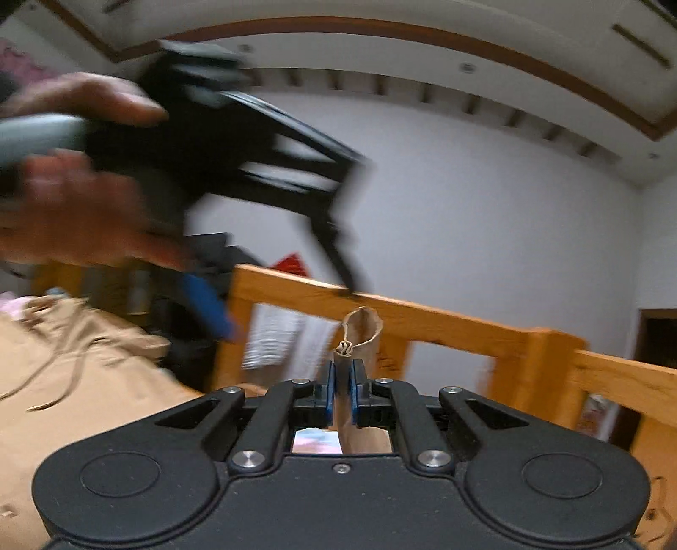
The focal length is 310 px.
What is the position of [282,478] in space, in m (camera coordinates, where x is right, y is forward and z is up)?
(-0.011, 0.051, -0.034)

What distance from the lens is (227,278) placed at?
2.730 ft

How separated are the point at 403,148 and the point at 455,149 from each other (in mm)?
390

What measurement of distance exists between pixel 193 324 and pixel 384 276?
4.844ft

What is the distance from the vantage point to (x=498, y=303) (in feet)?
6.465

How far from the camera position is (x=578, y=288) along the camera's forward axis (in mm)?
1868

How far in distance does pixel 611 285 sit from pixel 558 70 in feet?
5.407

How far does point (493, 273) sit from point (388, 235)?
77.0 centimetres

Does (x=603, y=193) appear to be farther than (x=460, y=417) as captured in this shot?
Yes

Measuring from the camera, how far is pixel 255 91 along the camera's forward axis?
2308 mm

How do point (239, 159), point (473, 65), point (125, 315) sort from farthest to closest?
point (473, 65) > point (125, 315) > point (239, 159)

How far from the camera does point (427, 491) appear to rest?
0.155 feet

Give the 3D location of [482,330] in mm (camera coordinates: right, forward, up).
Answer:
(222, 472, -60)

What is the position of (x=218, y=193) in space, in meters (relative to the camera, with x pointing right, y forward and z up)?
(-0.058, 0.134, 0.046)

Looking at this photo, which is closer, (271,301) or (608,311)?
(271,301)

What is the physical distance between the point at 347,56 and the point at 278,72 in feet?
2.250

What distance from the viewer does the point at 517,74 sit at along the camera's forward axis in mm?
1508

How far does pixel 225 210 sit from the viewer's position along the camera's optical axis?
227.1cm

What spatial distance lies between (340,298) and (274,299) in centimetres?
10.9

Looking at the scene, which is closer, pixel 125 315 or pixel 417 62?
pixel 125 315

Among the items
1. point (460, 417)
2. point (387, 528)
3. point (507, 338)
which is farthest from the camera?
point (507, 338)

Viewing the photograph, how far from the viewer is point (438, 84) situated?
1.873 metres

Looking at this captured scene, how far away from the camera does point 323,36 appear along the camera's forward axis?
5.250 feet
